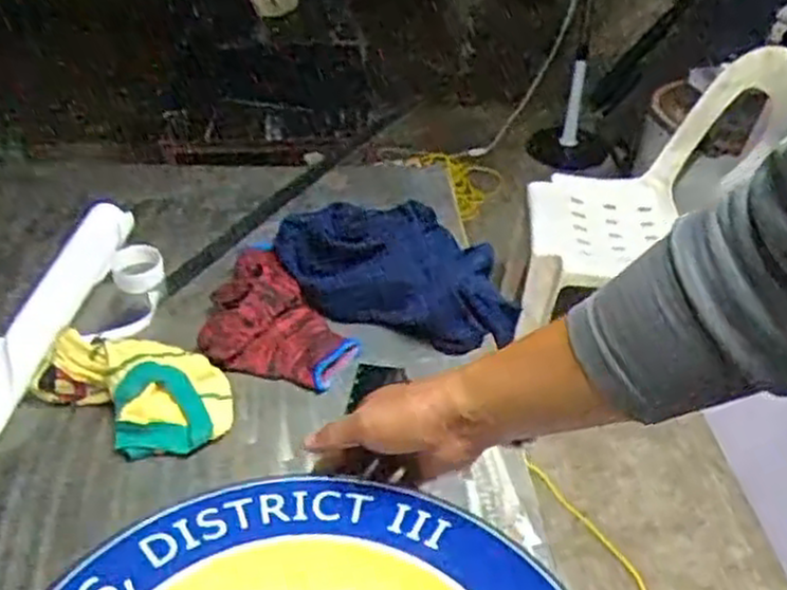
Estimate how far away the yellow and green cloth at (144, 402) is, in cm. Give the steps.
Endpoints: (36, 375), (233, 425)
Actual size ~ 18.1 cm
Size in pixels = sqrt((233 - 36)**2 + (425 - 375)**2) = 203 px
Focal length ~ 830 px
Distance = focal length * actual size / size in pixels = 830 * 18.1 / 203 = 74.0 cm
